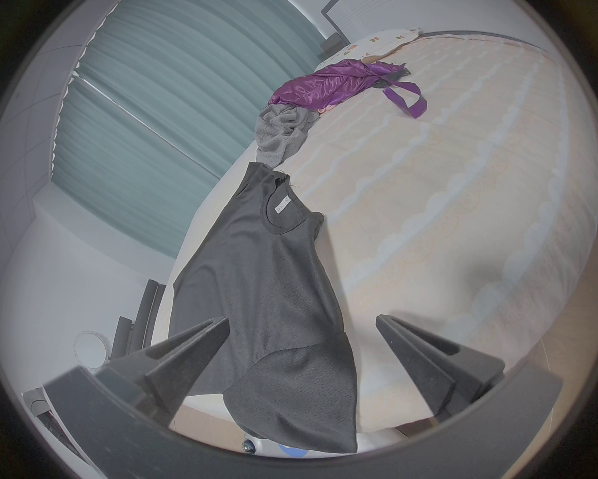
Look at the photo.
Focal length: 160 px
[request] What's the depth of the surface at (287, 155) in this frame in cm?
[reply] 35.9
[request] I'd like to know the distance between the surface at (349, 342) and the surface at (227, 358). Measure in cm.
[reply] 16.9
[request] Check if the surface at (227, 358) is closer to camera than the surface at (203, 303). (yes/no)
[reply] Yes
